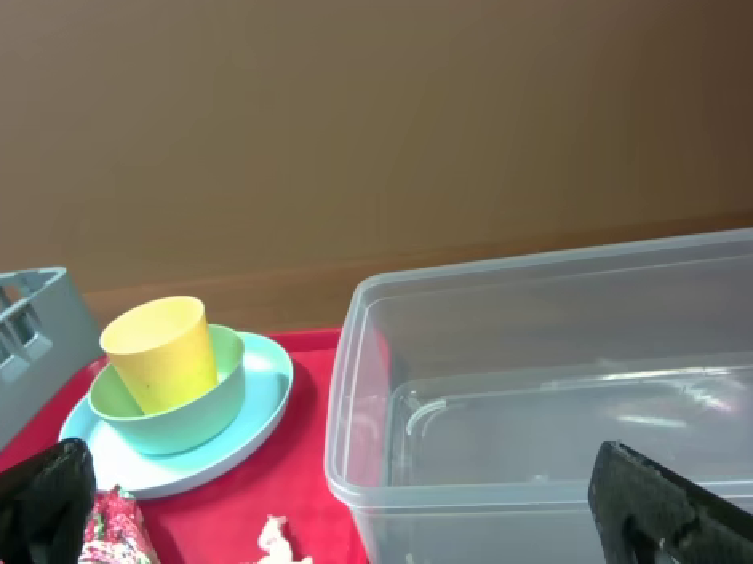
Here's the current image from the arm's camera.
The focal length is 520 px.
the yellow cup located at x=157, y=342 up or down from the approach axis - down
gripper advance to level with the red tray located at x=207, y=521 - 15 cm
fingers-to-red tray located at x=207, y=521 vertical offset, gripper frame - 20 cm down
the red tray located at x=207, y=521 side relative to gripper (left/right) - left
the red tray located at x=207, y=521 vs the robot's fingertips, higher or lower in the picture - lower
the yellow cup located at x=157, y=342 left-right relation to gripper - left
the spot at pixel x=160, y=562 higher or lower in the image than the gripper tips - lower
